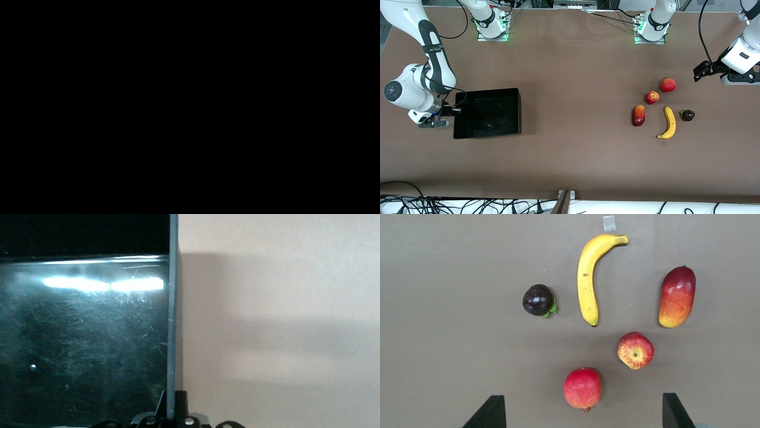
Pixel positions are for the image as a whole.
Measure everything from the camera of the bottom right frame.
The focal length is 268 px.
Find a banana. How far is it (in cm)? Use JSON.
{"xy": [586, 275], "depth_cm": 51.8}
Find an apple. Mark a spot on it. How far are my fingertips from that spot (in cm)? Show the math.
Where the fingertips would meet: at (585, 400), depth ≈ 16.4 cm
Apple: at (635, 350), depth ≈ 50.3 cm
Ahead = object depth − fingertip depth = 50.3 − 16.4 = 33.9 cm
Right of the fingertips ≈ 7.2 cm
Down from the fingertips ≈ 3.4 cm
Straight-line distance = √(ahead² + right² + down²) = √(33.9² + 7.2² + 3.4²) = 34.8 cm
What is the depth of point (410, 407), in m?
0.610
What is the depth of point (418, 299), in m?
0.581
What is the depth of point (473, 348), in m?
0.586
